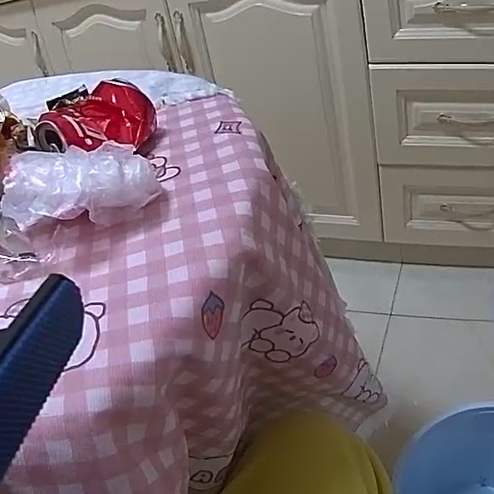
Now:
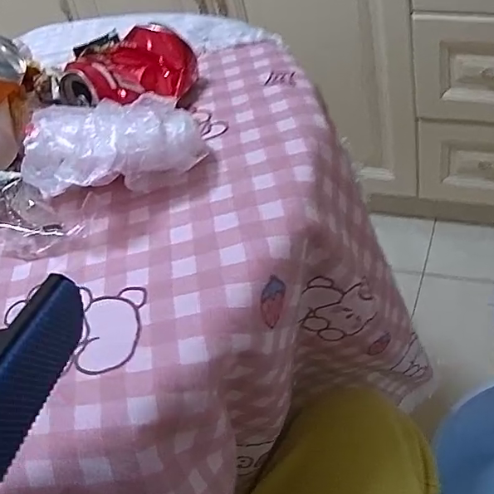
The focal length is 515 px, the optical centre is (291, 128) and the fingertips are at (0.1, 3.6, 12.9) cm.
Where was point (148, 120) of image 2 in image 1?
[108, 163]
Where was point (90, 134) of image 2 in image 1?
[60, 175]
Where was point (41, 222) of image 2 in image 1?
[17, 250]
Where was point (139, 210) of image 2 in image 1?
[101, 240]
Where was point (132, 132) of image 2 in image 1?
[94, 172]
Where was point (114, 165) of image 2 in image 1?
[80, 201]
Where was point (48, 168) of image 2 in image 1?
[23, 204]
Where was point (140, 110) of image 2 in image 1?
[102, 155]
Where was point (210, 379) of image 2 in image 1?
[157, 376]
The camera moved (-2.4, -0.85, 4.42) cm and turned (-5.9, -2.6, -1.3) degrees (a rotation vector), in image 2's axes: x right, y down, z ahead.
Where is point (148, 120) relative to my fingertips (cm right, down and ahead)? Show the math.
Match in image 1: (108, 163)
Lens distortion: too large to triangulate
Depth by eye ≈ 27.7 cm
Right of the camera ≈ -8.0 cm
Down from the camera ≈ -0.4 cm
Offset = (right, down, depth) - fingertips = (-8.0, -0.4, 27.7) - (0.1, 3.6, 12.9) = (-8.1, -4.0, 14.8) cm
Between the fingers? no
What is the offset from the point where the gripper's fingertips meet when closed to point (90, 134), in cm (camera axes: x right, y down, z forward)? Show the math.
Match in image 1: (60, 175)
Lens distortion: too large to triangulate
Depth by eye ≈ 26.9 cm
Right of the camera ≈ -11.1 cm
Down from the camera ≈ 0.3 cm
Offset = (right, down, depth) - fingertips = (-11.1, 0.3, 26.9) - (0.1, 3.6, 12.9) = (-11.2, -3.3, 14.0) cm
Between the fingers? no
